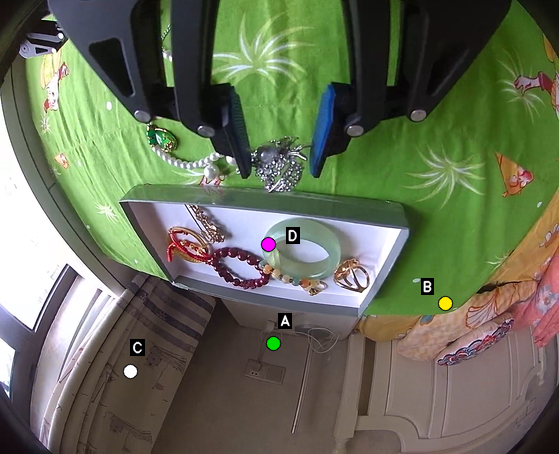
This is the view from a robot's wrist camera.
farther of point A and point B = point A
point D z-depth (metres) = 0.20
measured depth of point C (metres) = 0.46
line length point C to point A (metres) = 0.63
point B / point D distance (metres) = 0.30
